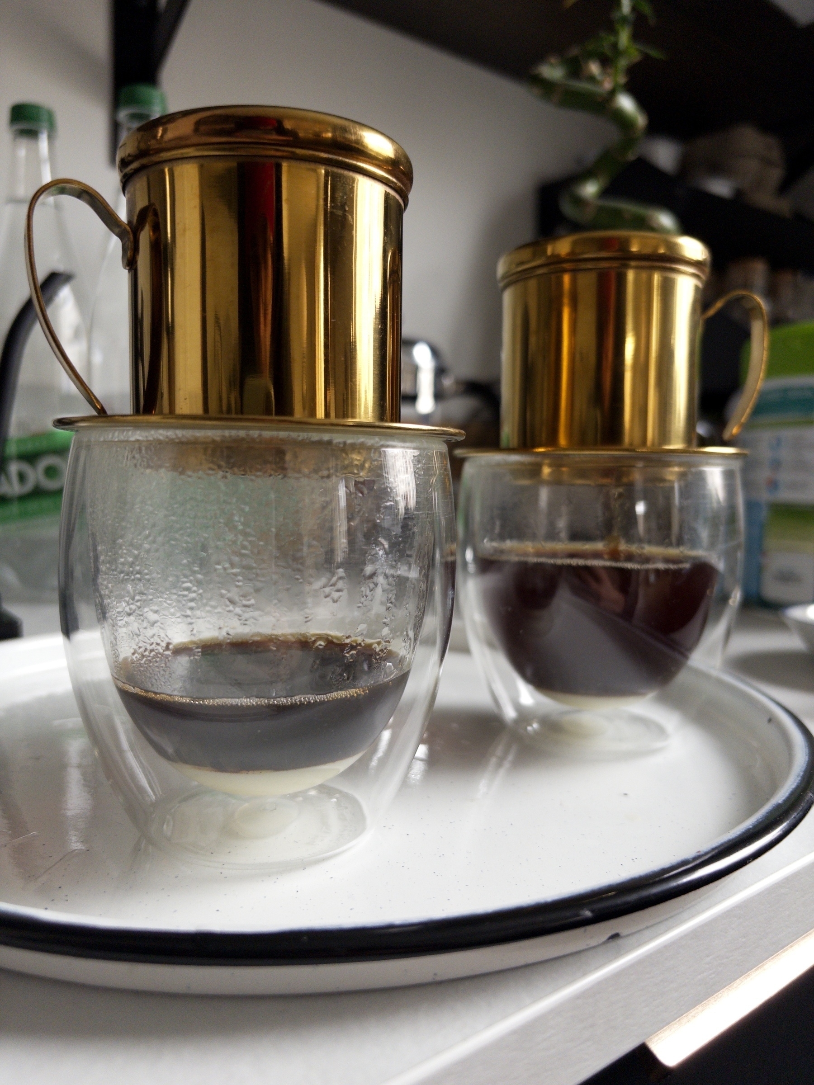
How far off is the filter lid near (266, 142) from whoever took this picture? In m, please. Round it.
0.23 metres
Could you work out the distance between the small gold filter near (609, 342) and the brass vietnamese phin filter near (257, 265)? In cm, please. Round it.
12 centimetres
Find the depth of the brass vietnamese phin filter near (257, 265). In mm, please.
231 millimetres
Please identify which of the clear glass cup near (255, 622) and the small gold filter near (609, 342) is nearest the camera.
The clear glass cup
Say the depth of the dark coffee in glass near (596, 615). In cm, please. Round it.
30 centimetres
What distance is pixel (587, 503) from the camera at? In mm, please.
309 millimetres
